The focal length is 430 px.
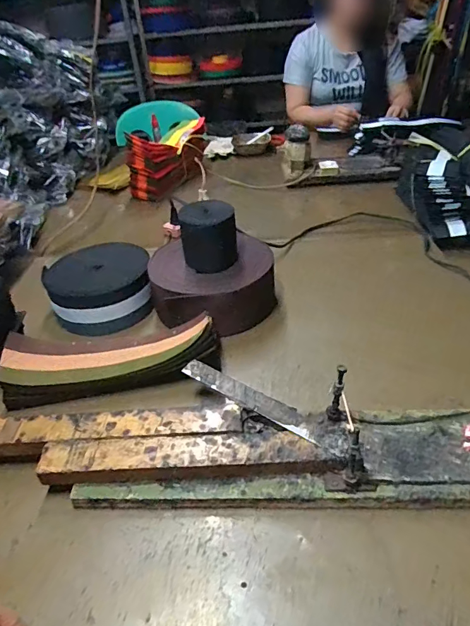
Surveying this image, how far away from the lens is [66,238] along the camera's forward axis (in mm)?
1000

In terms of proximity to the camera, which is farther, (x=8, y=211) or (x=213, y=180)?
(x=213, y=180)

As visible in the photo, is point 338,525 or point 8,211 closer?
point 338,525

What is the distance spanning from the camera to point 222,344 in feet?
2.07

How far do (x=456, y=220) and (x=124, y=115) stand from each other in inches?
58.70

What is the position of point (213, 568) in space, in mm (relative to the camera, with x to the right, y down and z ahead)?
(-19, 233, 392)

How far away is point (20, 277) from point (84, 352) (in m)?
0.34

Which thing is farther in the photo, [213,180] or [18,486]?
[213,180]

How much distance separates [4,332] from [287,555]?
1.485ft

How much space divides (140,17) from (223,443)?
2339 millimetres

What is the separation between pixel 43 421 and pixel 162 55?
2249 mm

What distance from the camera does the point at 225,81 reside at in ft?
7.70

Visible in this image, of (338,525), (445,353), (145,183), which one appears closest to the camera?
(338,525)

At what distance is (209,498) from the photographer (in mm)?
430

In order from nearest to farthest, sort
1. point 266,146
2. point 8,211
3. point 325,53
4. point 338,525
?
point 338,525 → point 8,211 → point 266,146 → point 325,53

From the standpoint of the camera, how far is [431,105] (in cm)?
191.9

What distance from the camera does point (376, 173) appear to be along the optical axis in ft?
3.56

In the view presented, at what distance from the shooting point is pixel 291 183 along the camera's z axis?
45.76 inches

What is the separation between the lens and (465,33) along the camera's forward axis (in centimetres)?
174.9

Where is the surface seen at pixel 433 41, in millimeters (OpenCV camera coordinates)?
(816, -1121, 1773)

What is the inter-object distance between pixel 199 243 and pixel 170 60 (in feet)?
6.63

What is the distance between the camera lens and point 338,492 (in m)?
0.42

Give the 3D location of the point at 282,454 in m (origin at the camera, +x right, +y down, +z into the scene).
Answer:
(0.048, 0.143, 0.435)
